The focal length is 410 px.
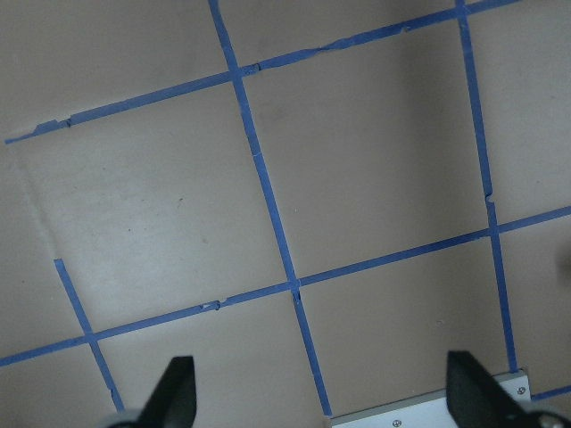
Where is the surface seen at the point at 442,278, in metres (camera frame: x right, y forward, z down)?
(0.182, 0.486, 0.076)

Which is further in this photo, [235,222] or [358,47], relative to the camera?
[235,222]

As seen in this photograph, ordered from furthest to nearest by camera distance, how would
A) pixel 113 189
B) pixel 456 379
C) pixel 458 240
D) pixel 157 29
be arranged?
pixel 458 240, pixel 113 189, pixel 157 29, pixel 456 379

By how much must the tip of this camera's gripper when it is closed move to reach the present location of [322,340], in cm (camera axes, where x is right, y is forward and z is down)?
(3.1, 34.0, 9.4)

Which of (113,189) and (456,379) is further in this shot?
(113,189)

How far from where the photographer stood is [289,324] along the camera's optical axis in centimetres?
49.3

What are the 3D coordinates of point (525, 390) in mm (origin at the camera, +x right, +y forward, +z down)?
(299, 519, 223)

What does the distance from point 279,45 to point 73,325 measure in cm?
39.1

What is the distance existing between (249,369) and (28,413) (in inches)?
10.99

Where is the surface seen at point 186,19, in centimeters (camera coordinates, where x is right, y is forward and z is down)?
(-9.9, 40.8, -19.2)

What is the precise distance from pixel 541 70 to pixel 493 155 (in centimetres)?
9.7

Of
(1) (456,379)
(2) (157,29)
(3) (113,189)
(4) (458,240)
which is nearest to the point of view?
(1) (456,379)

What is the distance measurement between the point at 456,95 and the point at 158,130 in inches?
12.36

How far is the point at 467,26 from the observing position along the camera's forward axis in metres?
0.42

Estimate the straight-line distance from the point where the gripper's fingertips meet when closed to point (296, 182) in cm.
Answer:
30.6

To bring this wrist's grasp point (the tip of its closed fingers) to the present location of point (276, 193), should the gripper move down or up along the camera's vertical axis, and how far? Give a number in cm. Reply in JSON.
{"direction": "up", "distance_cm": 8.1}

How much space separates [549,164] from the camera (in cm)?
45.7

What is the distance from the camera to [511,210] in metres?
0.47

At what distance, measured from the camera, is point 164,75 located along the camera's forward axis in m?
0.42

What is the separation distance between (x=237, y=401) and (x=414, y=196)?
1.080ft

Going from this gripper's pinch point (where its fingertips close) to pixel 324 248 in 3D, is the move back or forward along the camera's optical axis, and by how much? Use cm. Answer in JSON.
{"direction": "forward", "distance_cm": 31.1}

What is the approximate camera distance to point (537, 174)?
460 millimetres

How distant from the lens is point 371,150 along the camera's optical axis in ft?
1.46

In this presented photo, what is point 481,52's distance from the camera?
1.397ft

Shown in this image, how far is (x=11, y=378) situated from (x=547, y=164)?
671 millimetres

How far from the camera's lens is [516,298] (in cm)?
49.6
